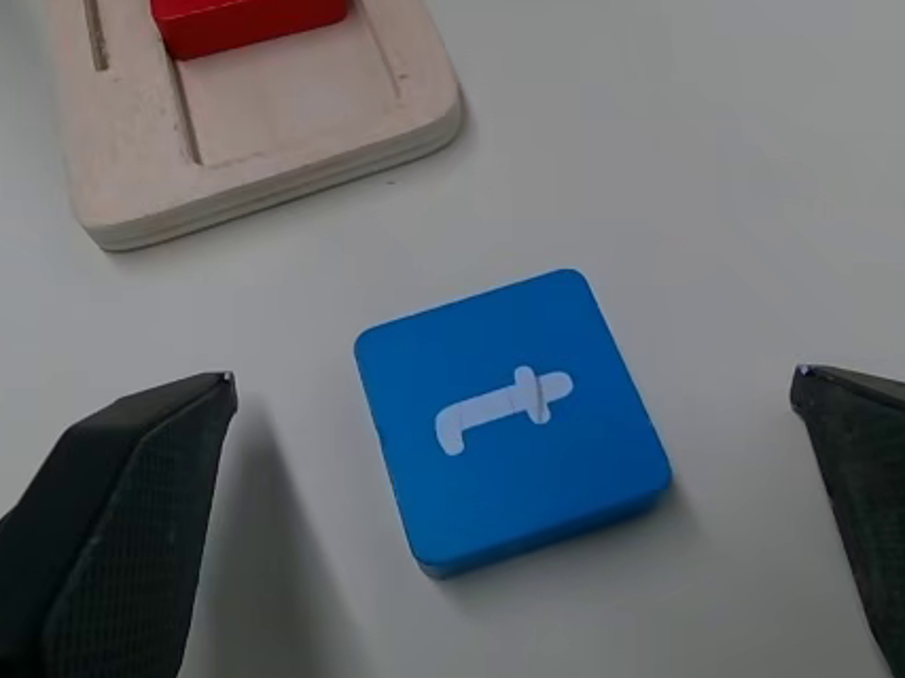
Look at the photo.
deeper object, the blue block located at (518, 437) vs the pale wooden tray located at (183, 149) = pale wooden tray
the blue block located at (518, 437) breadth (cm) = 3.1
